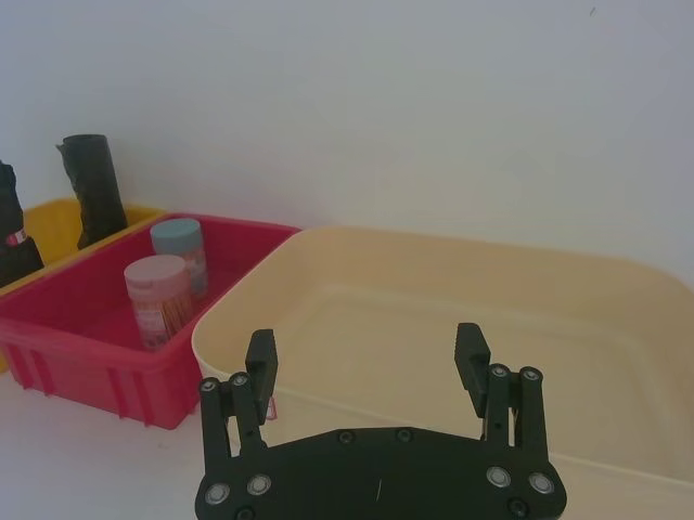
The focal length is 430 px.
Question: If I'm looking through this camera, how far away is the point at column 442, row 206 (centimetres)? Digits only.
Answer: 41.8

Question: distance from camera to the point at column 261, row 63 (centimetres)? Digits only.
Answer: 41.3

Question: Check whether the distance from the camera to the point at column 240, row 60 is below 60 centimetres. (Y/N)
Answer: Y

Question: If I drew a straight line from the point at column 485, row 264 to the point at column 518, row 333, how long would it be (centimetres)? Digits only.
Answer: 7.2

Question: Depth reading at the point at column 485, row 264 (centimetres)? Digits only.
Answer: 41.7

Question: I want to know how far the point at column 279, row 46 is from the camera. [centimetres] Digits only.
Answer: 40.1

